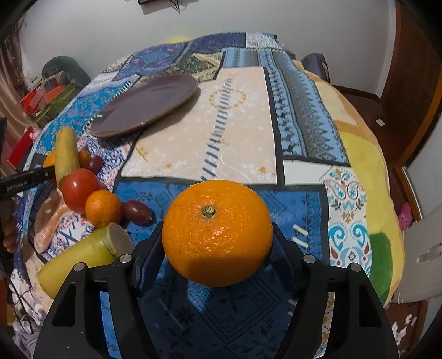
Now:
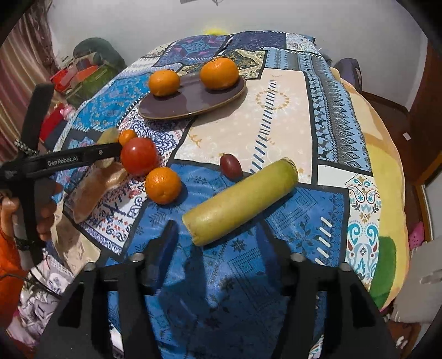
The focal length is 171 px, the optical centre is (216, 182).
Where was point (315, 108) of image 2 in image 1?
[276, 101]
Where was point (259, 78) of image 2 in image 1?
[214, 78]
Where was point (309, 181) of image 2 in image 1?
[274, 181]
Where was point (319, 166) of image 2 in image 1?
[285, 162]
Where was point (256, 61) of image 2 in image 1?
[213, 63]
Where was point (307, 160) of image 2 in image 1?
[269, 157]
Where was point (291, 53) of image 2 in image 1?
[251, 51]
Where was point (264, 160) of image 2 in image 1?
[217, 164]
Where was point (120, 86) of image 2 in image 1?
[79, 104]
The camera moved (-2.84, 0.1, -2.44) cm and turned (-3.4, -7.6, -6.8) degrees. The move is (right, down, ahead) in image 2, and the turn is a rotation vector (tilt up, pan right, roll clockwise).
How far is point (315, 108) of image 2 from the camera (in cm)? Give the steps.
In image 1: (276, 101)
Lens distortion: too large to triangulate
Estimated depth ≈ 21.1 cm
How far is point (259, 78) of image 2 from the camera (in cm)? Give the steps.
In image 1: (214, 78)
Lens distortion: too large to triangulate
Estimated depth ≈ 28.2 cm
